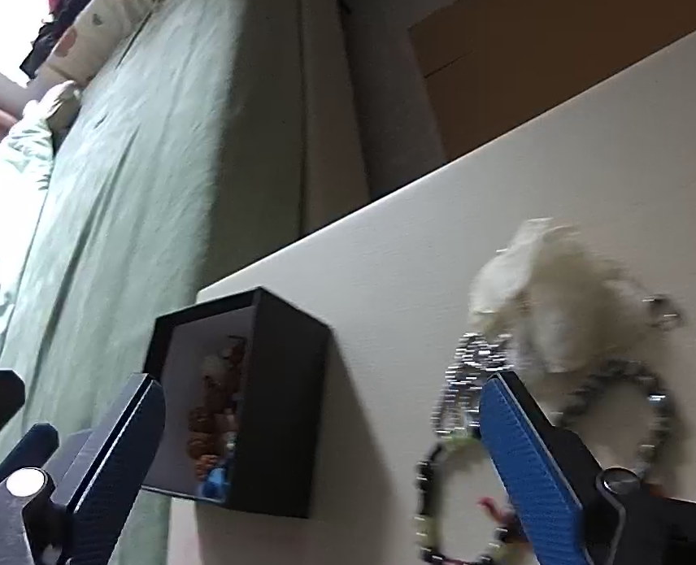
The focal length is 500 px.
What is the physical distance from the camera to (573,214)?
234mm

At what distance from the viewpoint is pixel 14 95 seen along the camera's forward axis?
1.720m

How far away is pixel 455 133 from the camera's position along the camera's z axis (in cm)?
97.3

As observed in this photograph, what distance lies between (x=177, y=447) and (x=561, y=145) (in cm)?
30.0

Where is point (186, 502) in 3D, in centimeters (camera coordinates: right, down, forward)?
(-11.1, 15.7, 31.7)

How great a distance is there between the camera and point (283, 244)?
59.9cm

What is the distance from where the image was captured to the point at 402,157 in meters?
1.046

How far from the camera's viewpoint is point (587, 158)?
239 millimetres

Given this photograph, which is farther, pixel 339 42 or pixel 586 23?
pixel 339 42

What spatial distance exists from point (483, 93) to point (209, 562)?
970 millimetres

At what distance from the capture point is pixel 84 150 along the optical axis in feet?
3.579

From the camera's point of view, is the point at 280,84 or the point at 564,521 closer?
the point at 564,521

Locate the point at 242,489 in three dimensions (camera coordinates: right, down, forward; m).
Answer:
(-0.050, 0.101, 0.225)

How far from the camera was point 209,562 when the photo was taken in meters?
0.280

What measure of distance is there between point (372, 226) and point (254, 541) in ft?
0.698

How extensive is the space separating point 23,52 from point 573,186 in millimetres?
2357

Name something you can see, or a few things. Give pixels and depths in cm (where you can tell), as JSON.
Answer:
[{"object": "grey beaded bracelet", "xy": [628, 406]}, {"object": "tissue", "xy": [546, 301], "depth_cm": 19.6}]

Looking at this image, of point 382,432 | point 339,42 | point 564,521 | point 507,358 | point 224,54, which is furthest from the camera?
point 339,42
